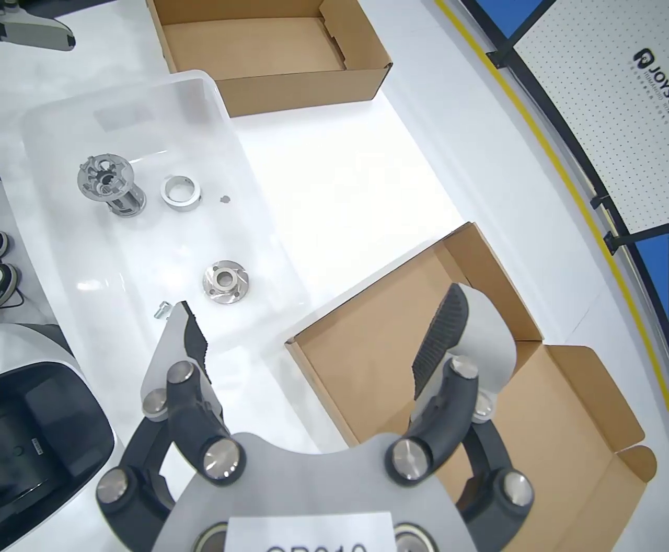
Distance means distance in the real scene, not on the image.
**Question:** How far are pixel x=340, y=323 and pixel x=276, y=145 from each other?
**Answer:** It comes to 288 mm.

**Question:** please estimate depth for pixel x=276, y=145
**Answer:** Maybe 390 mm.

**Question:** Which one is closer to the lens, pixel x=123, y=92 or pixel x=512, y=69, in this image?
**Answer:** Pixel x=123, y=92 is closest.

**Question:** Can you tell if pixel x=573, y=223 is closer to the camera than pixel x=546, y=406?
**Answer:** no

